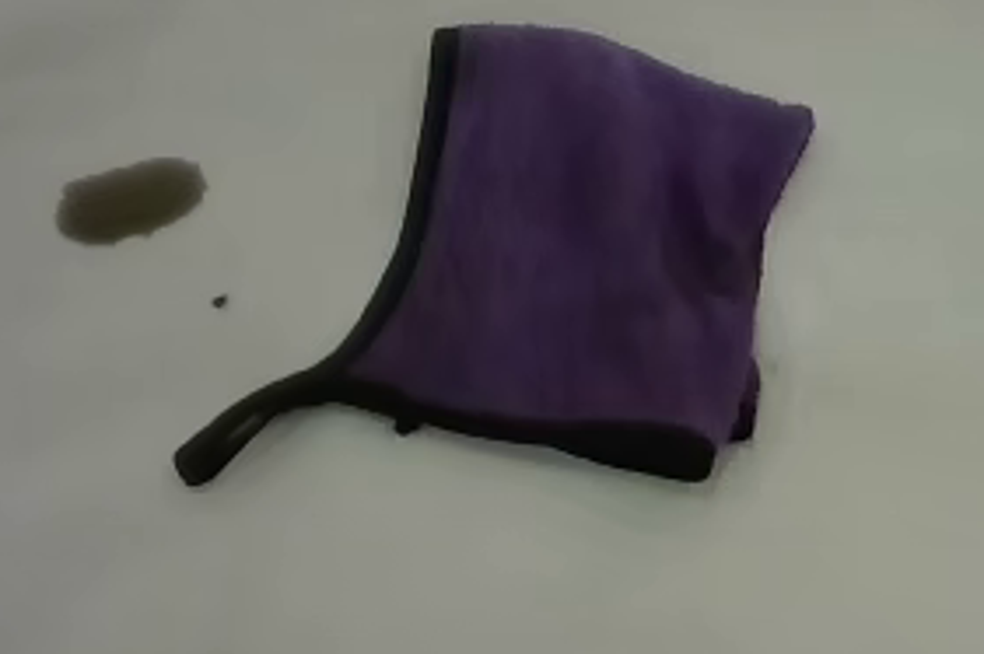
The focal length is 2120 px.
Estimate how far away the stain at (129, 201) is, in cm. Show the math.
Actual size ≈ 4.2 cm
Opposite edges: (56, 222), (204, 181)
Size in the image = √((204 − 56)² + (222 − 181)²) = 154 px
Distance = focal length × actual size / size in the image = 2120 × 4.2 / 154 = 57.8 cm
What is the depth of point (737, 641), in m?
0.52
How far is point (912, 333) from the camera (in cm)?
56.1
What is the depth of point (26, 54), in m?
0.62
